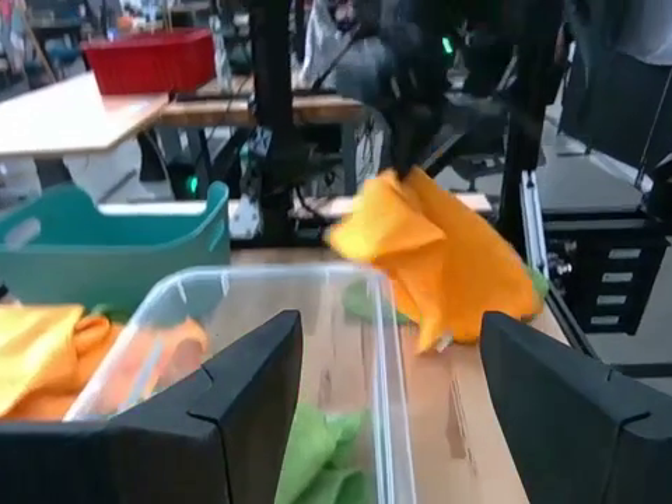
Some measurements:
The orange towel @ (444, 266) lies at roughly 504 millimetres from the camera.
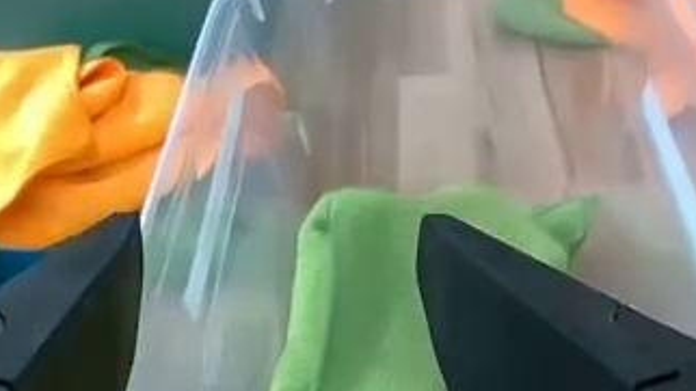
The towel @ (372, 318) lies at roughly 273 millimetres from the camera.
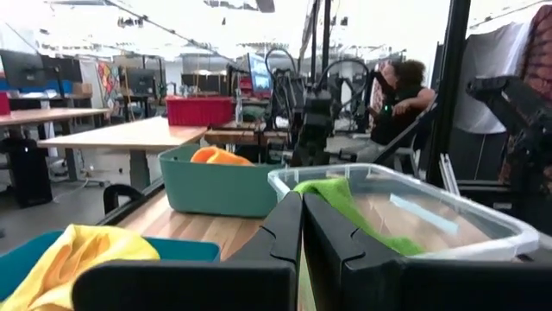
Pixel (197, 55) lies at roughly 5415 millimetres from the camera.
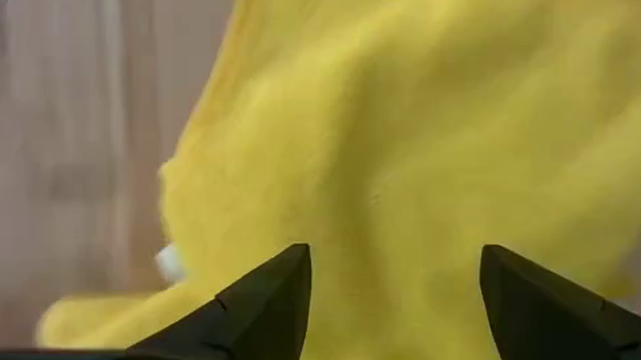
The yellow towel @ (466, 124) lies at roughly 146 millimetres from the camera.
